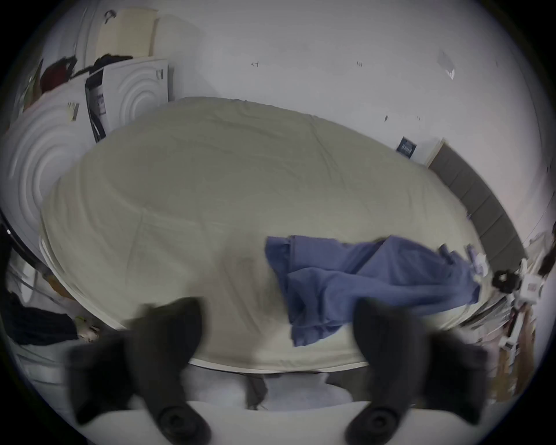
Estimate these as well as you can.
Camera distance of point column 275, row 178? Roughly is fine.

Close to 15 inches.

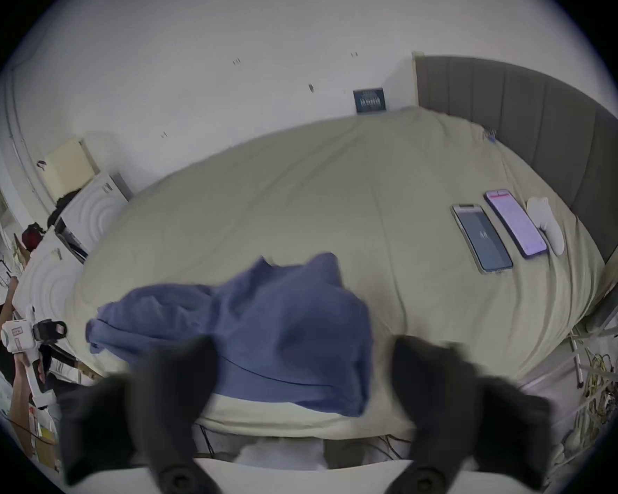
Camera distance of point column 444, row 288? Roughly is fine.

Close to 10 inches.

